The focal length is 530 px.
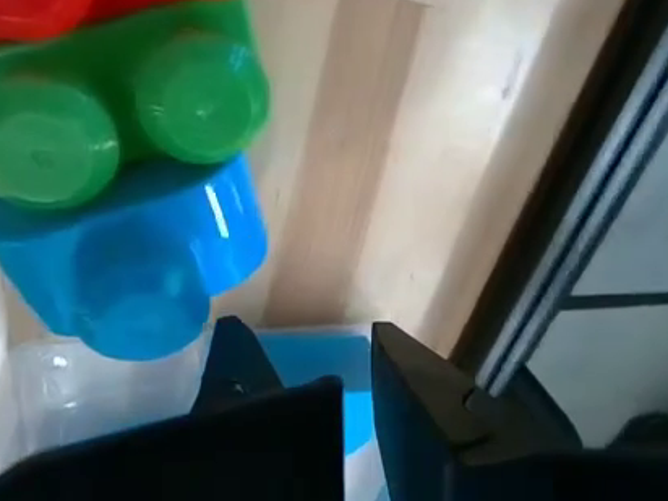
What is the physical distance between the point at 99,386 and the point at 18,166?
0.11 m

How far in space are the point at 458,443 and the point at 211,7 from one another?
9.2 cm

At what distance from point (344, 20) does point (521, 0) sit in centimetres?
5.6

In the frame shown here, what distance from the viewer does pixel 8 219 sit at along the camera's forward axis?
4.29 inches

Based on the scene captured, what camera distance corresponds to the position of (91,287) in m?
0.11

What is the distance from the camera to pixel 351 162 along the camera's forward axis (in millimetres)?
168

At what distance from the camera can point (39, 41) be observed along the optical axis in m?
0.09

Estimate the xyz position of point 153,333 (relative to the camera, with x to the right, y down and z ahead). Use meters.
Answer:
(-0.038, 0.017, 0.109)

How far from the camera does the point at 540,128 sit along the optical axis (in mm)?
188

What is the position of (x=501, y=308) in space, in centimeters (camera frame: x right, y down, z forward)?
(7.3, 2.5, 22.9)

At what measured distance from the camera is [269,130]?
0.497ft

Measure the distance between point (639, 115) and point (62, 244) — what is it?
185mm

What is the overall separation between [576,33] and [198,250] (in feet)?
0.46

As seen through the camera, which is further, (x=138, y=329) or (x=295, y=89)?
(x=295, y=89)

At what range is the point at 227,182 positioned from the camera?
11.7cm

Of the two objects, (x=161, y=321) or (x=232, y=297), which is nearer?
(x=161, y=321)

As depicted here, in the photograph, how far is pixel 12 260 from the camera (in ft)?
0.36

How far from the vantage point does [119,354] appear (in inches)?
4.31

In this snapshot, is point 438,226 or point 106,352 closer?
point 106,352

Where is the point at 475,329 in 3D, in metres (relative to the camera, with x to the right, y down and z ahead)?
(0.065, 0.036, 0.240)

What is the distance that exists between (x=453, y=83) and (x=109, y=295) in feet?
0.39

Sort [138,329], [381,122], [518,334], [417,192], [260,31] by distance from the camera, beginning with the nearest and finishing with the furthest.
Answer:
[138,329] → [260,31] → [381,122] → [417,192] → [518,334]

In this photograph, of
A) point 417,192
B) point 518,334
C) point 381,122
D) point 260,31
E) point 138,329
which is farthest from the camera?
point 518,334
